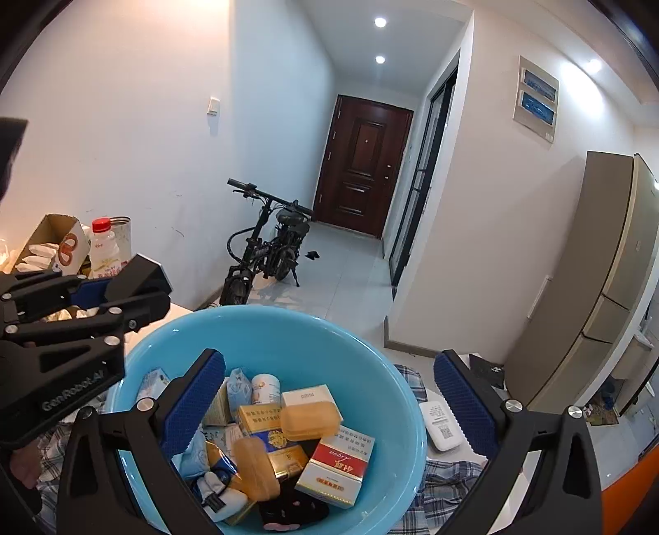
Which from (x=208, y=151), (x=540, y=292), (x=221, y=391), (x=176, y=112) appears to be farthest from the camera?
(x=540, y=292)

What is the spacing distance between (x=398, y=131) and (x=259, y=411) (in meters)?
3.966

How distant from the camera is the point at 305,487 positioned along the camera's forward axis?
0.163m

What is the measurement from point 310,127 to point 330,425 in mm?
3040

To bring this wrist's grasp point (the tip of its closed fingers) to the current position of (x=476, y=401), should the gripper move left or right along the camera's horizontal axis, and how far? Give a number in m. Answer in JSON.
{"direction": "right", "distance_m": 0.051}

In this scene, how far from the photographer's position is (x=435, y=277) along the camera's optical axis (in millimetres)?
1393

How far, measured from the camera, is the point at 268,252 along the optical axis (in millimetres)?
1603

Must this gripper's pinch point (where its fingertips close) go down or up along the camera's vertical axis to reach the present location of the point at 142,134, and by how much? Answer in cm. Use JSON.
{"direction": "up", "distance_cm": 59.0}

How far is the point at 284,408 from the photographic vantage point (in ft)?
0.805

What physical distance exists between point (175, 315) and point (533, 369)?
183.8 centimetres

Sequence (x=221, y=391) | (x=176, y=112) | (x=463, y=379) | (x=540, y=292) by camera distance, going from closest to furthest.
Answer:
(x=463, y=379)
(x=221, y=391)
(x=176, y=112)
(x=540, y=292)

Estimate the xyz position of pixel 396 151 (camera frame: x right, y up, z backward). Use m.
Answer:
(1.012, 1.903, -3.376)

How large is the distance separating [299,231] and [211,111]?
1128 mm

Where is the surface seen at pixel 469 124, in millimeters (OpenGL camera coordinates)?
(746, 818, -1010)

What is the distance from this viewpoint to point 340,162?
360.5 cm

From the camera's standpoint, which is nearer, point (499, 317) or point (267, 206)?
point (267, 206)

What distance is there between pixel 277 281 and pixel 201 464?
2.005 metres

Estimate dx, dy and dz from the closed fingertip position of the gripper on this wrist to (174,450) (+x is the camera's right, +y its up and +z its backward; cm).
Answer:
(-5.2, -2.1, 7.2)

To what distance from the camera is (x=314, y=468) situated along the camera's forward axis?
0.181 metres

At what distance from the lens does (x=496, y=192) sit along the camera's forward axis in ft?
3.675

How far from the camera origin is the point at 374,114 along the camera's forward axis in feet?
10.518

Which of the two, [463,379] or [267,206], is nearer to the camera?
[463,379]

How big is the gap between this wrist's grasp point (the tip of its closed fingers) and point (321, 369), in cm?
20.4

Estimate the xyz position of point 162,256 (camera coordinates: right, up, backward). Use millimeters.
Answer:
(-813, 103, -1036)

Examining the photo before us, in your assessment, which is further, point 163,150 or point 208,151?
point 208,151

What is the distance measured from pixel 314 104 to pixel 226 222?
6.159ft

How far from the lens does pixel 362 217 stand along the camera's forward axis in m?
3.884
